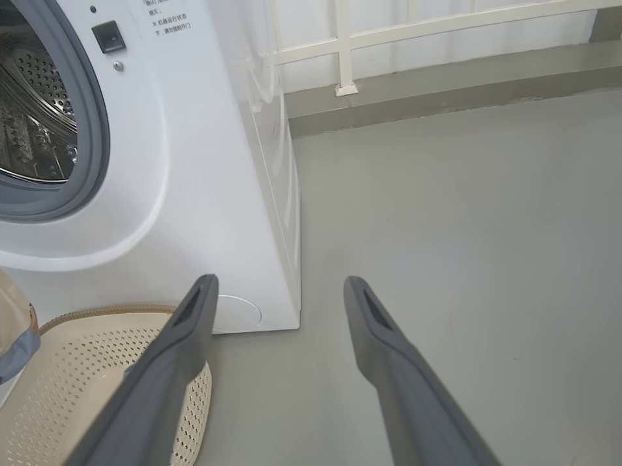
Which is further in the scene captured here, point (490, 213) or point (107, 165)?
point (490, 213)

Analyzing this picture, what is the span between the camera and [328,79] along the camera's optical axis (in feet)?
3.587

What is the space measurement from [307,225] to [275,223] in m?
0.332

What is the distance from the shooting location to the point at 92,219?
1.197 ft

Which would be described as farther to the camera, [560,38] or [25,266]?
[560,38]

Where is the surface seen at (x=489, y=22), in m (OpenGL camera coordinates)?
(0.516, 0.611, -0.973)

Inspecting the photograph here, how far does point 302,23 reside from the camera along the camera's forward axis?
968mm

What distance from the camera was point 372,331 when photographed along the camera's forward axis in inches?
3.23

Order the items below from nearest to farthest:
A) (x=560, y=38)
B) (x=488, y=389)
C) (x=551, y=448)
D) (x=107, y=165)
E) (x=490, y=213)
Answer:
1. (x=107, y=165)
2. (x=551, y=448)
3. (x=488, y=389)
4. (x=490, y=213)
5. (x=560, y=38)

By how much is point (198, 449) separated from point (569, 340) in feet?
1.677

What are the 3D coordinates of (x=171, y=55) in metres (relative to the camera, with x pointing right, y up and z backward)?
(-0.108, 0.138, -0.237)

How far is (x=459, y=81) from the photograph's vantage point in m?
1.001

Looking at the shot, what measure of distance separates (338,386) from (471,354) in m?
0.186

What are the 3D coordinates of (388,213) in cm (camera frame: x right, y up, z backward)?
(16.2, 4.0, -70.7)

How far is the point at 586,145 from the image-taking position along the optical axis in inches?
30.75

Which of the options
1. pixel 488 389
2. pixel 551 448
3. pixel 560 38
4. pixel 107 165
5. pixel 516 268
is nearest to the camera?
pixel 107 165

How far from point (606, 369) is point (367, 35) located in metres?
0.963

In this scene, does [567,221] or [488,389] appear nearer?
[488,389]

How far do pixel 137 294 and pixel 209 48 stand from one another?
353mm

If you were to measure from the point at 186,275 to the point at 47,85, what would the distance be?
416 millimetres

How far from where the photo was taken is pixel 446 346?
47.7 centimetres

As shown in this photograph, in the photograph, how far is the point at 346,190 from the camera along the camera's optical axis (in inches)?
31.12

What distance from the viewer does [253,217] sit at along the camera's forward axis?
13.71 inches
